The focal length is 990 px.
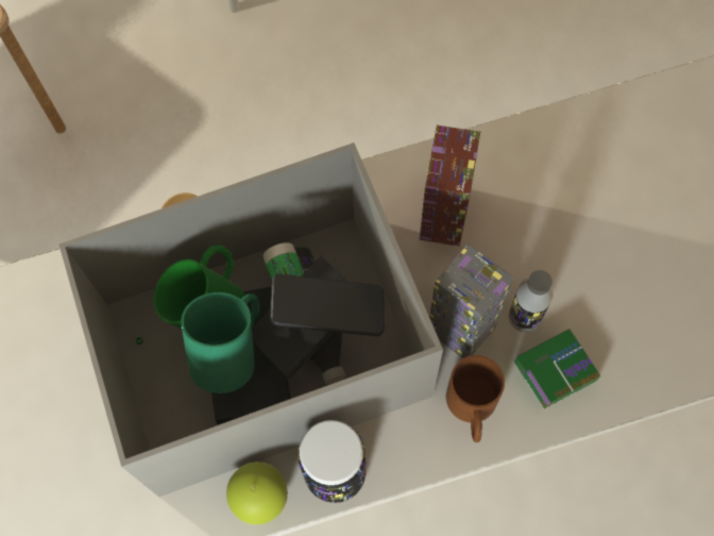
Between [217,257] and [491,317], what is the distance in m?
0.406

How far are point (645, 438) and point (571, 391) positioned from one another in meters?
0.882

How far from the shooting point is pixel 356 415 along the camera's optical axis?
52.21 inches

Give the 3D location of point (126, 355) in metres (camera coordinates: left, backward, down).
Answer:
(0.330, -1.414, 0.126)

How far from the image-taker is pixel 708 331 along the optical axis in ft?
4.658

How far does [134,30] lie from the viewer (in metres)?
2.573

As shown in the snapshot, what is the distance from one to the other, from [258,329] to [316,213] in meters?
0.210

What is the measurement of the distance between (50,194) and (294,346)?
4.345ft

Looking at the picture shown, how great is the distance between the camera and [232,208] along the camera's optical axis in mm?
1317

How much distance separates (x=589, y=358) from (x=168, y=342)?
23.27 inches

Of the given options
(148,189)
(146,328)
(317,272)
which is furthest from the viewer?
(148,189)

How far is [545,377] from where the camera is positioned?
1370 mm

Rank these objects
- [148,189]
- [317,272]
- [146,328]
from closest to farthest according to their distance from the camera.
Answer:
[317,272], [146,328], [148,189]

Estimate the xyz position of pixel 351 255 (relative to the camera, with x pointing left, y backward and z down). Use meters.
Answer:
(0.009, -1.467, -0.018)

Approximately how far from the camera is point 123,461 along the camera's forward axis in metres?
1.140

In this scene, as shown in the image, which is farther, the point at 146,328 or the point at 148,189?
the point at 148,189

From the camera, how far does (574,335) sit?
1.392m

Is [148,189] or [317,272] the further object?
[148,189]

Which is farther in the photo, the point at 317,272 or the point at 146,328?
the point at 146,328

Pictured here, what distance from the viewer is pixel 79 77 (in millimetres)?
2522

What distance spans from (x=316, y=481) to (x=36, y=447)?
422mm

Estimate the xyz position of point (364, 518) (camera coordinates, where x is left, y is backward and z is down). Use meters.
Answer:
(-0.017, -2.101, 0.528)

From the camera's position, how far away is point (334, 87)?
2.497m
